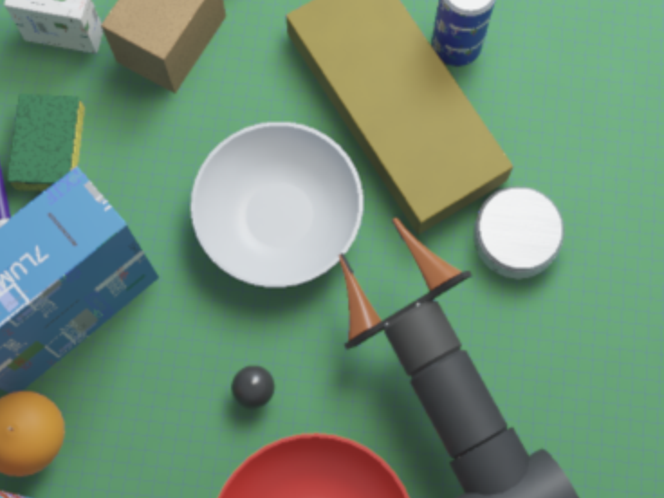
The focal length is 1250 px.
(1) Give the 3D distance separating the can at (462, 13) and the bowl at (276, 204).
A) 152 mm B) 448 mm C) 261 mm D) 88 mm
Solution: C
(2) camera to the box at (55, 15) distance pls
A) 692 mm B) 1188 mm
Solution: B
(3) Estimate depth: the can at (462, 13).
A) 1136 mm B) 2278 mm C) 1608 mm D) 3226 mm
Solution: A
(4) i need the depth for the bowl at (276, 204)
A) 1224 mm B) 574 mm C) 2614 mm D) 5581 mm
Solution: A
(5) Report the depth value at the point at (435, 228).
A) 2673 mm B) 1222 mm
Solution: B
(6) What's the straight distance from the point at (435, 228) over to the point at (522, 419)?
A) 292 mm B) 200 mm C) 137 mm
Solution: B
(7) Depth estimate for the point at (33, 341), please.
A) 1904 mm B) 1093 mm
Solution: B
